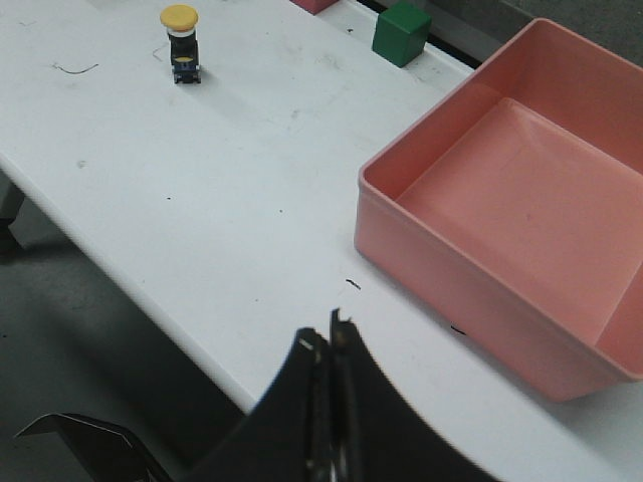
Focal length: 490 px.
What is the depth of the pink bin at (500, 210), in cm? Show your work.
Actual size ≈ 28.5 cm
Opposite edges: (499, 51), (499, 357)
Size in pixels = 357 - 51 = 306 px
Depth = focal length · actual size / size in pixels = 490 · 28.5 / 306 = 45.6 cm
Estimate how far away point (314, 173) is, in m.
0.508
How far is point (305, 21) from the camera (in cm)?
63.3
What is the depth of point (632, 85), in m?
0.492
